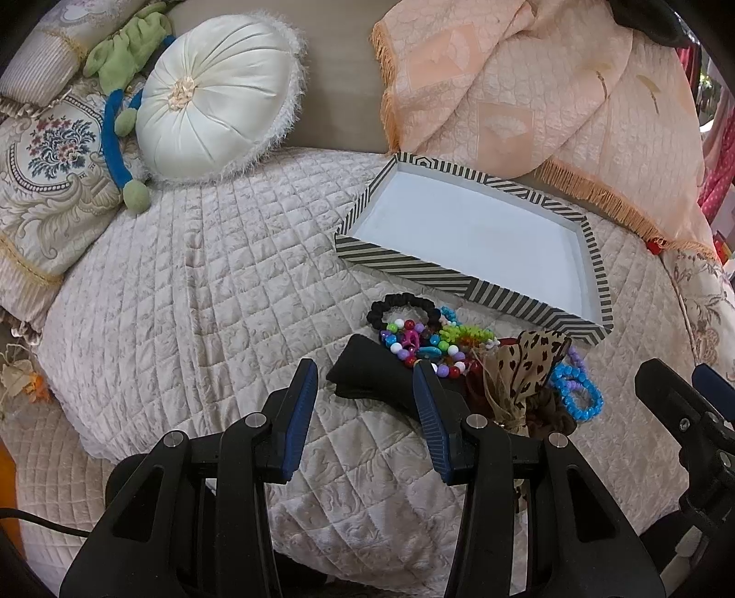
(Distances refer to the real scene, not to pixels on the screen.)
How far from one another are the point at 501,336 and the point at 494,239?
0.483 ft

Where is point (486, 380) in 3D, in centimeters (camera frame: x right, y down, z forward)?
(9.0, 5.8, 18.9)

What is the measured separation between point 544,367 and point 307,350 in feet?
0.642

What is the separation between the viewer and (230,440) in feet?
0.218

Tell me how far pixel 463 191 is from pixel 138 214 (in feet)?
1.940

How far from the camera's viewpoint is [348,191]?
40.3 centimetres

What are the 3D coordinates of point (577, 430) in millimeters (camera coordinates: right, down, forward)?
(205, 124, 193)

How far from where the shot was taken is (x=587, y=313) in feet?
0.894

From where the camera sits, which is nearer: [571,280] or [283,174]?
[571,280]

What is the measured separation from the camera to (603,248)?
1.143 ft

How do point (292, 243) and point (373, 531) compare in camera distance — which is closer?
point (373, 531)

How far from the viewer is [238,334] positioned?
259 mm

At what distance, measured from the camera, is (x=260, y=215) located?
0.374 meters

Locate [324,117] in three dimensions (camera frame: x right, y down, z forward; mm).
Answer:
(-81, -378, 493)

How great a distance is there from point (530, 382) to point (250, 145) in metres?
0.500

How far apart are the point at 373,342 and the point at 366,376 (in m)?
0.030

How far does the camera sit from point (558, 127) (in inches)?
12.61

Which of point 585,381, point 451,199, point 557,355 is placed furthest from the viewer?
point 451,199

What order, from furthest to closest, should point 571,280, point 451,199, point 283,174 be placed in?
point 283,174
point 451,199
point 571,280

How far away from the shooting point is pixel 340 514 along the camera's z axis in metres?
0.170

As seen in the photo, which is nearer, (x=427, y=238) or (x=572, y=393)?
(x=572, y=393)

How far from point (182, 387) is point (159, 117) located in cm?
50.8

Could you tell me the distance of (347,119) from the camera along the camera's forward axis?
486 mm
